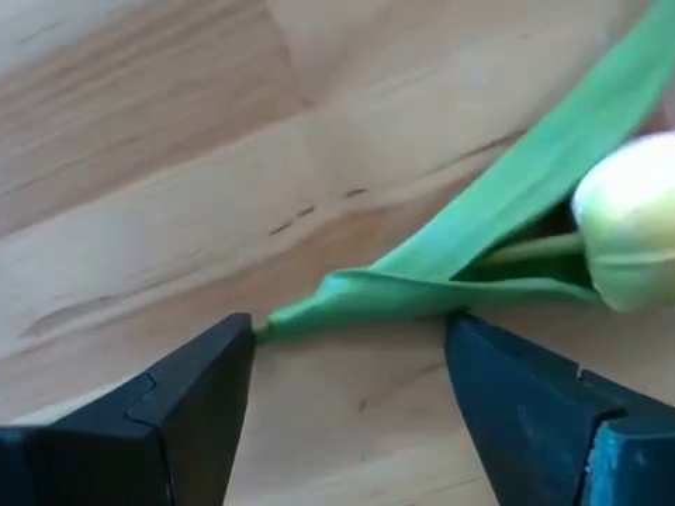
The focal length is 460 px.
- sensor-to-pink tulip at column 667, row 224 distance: 88 mm
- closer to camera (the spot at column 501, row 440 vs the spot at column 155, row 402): The spot at column 155, row 402
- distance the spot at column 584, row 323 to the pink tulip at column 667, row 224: 36 mm
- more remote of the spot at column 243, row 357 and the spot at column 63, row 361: The spot at column 63, row 361
